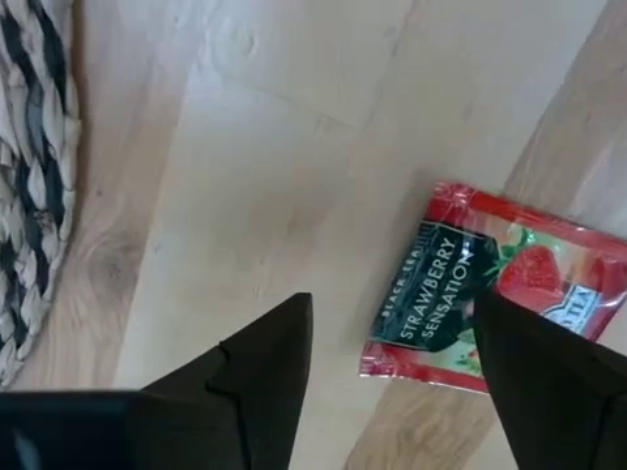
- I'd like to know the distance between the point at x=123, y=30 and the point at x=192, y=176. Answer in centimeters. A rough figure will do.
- about 4 centimeters
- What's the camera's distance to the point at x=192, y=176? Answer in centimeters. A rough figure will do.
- about 11 centimeters
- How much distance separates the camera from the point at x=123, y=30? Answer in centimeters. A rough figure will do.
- about 10 centimeters
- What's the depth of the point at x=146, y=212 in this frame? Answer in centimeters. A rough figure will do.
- about 12 centimeters
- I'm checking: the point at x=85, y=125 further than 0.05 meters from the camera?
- yes
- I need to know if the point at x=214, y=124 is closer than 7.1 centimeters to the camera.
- no
